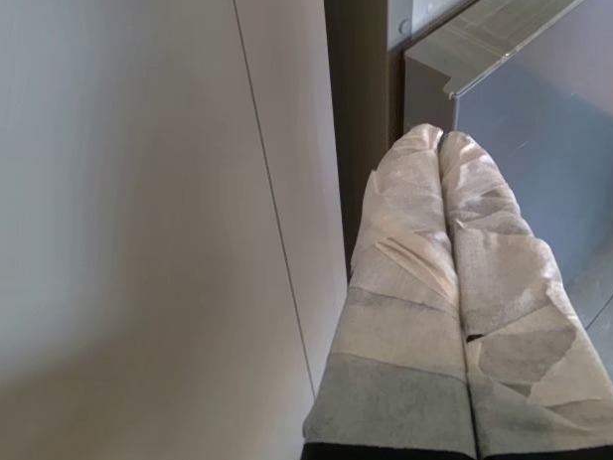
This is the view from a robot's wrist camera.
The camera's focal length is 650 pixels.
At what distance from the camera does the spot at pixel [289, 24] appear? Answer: about 0.372 metres
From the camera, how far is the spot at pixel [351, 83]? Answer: about 0.471 metres
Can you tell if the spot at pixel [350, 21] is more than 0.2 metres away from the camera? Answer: yes
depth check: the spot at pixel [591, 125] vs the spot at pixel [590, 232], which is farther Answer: the spot at pixel [590, 232]
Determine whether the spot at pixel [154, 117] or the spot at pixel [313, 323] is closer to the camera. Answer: the spot at pixel [154, 117]
